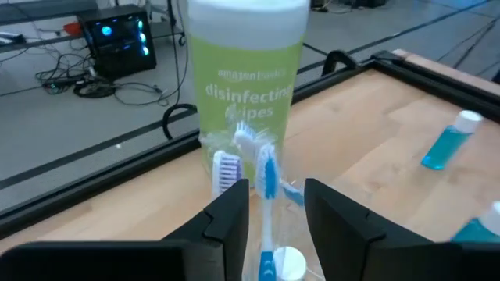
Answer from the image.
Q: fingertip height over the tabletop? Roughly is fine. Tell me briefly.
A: The drop is 17 cm.
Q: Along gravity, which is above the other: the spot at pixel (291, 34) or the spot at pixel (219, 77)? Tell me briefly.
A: The spot at pixel (291, 34) is higher.
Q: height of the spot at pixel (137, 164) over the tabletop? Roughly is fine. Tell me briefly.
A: It's 2 cm up.
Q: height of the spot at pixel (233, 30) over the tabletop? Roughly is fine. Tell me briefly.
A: Its height is 19 cm.
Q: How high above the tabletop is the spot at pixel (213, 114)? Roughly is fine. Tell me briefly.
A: Its height is 11 cm.
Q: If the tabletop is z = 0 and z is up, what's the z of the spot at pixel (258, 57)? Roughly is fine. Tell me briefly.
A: Its height is 17 cm.
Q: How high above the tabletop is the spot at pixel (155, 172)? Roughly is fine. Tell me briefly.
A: Its height is 0 cm.
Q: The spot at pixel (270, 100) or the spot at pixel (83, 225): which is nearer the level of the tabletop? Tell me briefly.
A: The spot at pixel (83, 225) is lower.
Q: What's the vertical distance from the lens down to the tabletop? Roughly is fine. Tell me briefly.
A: The camera is at 26 cm.
